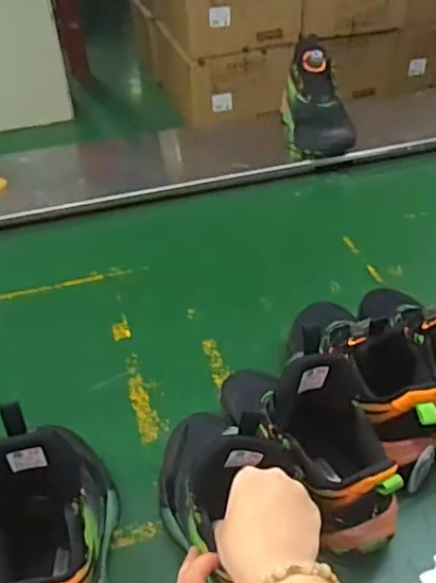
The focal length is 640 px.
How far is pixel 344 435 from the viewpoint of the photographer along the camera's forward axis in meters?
0.602

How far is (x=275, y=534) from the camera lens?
0.407m

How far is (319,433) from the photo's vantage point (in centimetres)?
60.7

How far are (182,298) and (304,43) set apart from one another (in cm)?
58.5

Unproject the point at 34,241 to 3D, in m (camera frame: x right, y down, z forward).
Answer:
(-0.313, -0.080, 1.131)

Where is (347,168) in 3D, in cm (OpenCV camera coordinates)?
(23.1, -21.3, 118.7)

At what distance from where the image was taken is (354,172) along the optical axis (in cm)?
116.9

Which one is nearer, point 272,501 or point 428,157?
point 272,501

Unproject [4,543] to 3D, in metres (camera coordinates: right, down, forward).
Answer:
(-0.169, 0.198, 0.486)

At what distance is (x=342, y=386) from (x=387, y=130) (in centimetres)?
83.8

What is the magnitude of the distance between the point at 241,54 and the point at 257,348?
7.350 ft

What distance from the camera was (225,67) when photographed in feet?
9.191

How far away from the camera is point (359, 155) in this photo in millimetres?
1190

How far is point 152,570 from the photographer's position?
53.2 cm

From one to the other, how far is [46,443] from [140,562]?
145mm

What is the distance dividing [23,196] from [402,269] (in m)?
0.634

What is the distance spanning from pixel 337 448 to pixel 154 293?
391 millimetres

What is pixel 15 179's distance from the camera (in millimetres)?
1138

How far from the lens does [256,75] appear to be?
2.799 metres
